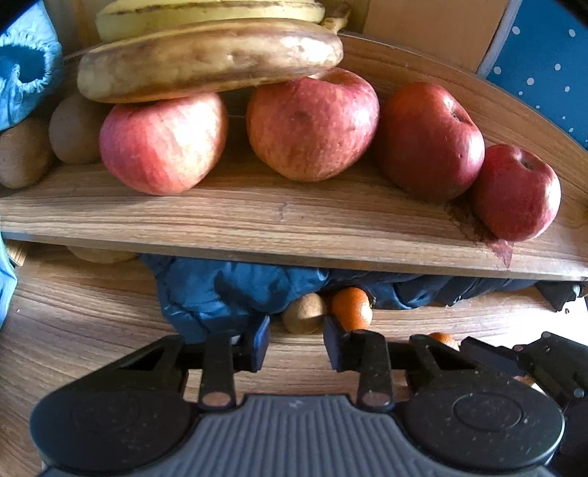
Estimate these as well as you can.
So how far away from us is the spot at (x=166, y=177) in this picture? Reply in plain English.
The z-distance from the camera to the spot at (x=166, y=177) is 4.2 in.
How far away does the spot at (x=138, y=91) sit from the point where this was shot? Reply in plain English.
From the viewpoint of this photo, the spot at (x=138, y=91) is 2.9 in away.
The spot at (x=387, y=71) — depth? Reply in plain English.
The depth at the spot at (x=387, y=71) is 5.2 in.
